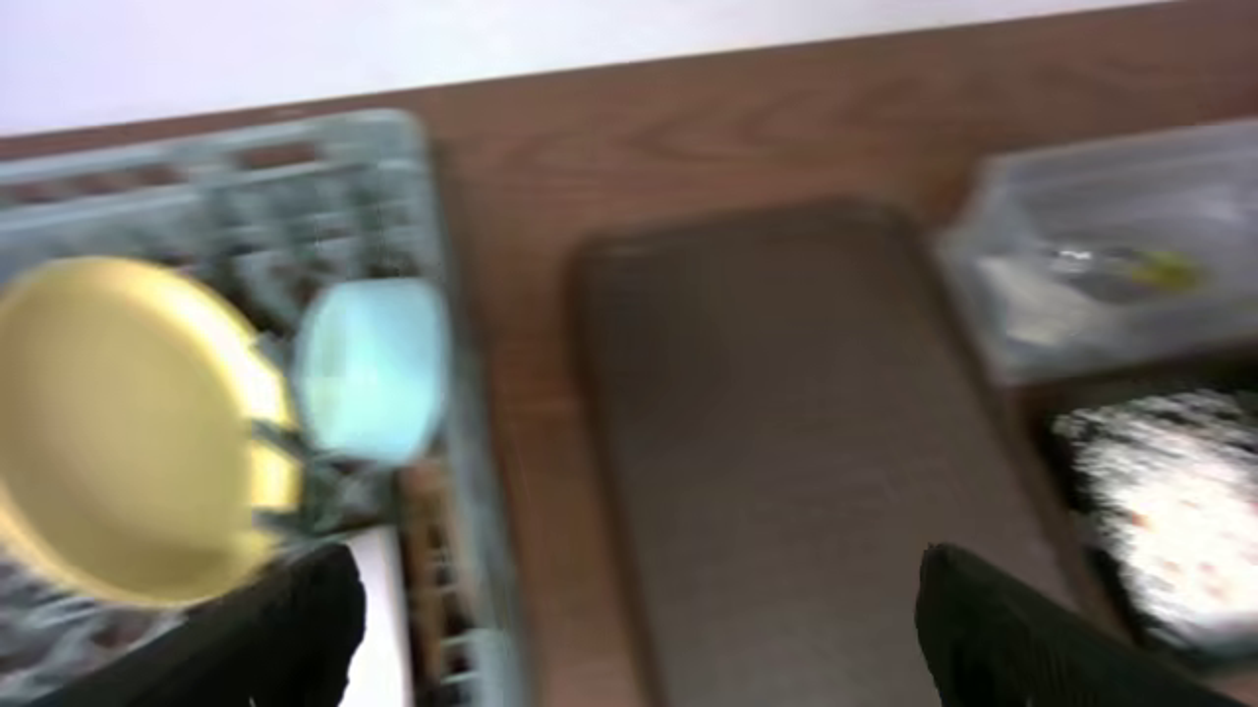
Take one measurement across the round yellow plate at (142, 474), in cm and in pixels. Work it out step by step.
Physical size ≈ 17.8 cm
Opposite edges: (149, 266), (149, 603)
Apparent size = 603 - 266 = 337 px
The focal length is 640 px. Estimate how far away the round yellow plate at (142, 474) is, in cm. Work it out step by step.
Depth = focal length · physical size / apparent size = 640 · 17.8 / 337 = 33.8 cm
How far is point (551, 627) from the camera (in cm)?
39.7
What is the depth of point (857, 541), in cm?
42.5
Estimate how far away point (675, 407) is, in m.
0.461
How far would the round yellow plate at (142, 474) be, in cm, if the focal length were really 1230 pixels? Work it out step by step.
Depth = focal length · physical size / apparent size = 1230 · 17.8 / 337 = 65.0 cm
